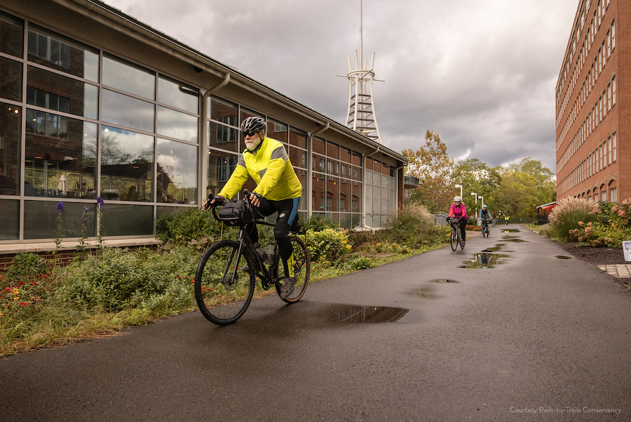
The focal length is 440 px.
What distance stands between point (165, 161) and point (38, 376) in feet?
25.1

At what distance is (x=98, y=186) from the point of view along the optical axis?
8.55m

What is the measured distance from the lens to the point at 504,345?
3877 millimetres

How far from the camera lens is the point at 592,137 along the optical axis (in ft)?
127

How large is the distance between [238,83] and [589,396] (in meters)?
10.5

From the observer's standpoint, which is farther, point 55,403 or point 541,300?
point 541,300

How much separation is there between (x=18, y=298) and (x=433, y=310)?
4.74m

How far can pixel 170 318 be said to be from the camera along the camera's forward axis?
4688 millimetres

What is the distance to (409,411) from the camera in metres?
2.56

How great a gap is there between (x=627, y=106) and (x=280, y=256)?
1222 inches

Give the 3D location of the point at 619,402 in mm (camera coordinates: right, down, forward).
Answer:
(1861, 1172, 2664)

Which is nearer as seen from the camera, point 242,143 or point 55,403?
point 55,403

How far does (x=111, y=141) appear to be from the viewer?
8.89 metres

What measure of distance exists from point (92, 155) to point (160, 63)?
9.45 ft

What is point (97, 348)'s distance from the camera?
3660 mm

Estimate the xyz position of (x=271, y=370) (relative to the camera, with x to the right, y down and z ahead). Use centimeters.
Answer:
(-32, 116, 318)

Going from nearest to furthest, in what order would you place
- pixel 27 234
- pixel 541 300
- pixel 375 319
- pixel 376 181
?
pixel 375 319 → pixel 541 300 → pixel 27 234 → pixel 376 181

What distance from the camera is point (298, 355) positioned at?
352 cm

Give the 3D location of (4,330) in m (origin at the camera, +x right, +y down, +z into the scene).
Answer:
(-2.78, 1.07, 3.89)

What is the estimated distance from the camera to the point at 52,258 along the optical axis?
23.4 ft

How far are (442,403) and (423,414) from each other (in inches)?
8.5

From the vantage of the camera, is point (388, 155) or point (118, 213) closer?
point (118, 213)

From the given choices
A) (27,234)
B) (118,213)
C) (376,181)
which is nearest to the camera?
(27,234)
